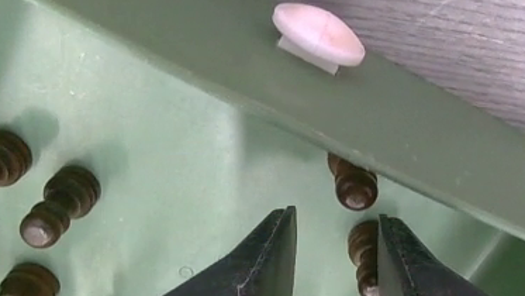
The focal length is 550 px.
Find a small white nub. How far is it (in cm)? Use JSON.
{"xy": [318, 37], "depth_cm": 11.0}
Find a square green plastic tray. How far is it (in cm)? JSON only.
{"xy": [68, 0], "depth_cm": 8.3}
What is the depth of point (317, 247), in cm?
18.5
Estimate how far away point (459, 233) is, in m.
0.18
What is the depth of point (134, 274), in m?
0.19
